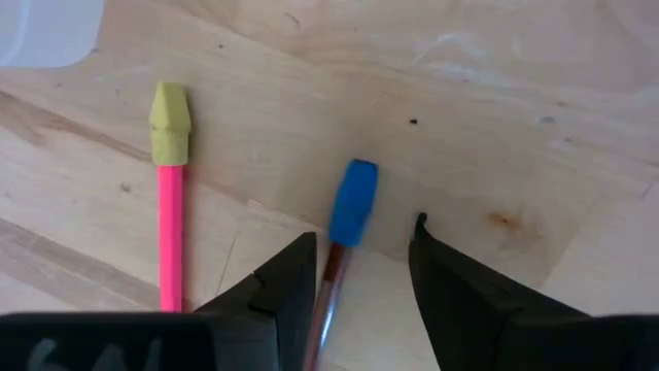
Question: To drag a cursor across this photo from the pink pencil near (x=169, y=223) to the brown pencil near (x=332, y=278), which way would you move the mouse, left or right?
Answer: right

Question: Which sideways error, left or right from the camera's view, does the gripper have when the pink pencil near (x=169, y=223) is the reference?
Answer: right

